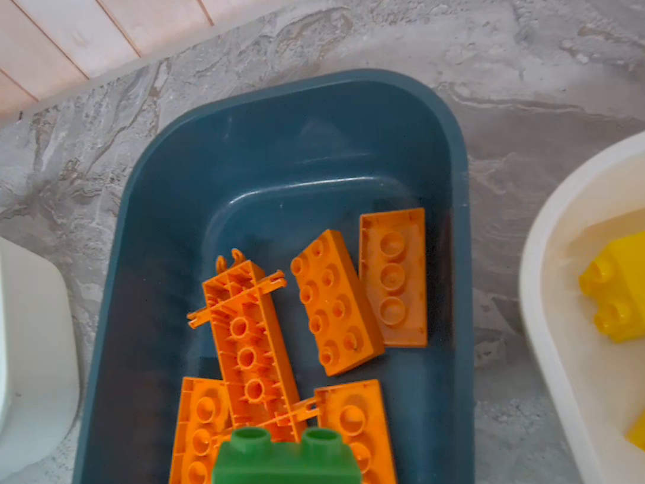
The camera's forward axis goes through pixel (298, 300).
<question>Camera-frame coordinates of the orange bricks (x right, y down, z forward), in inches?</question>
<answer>(1.2, 0.2, 7.7)</answer>
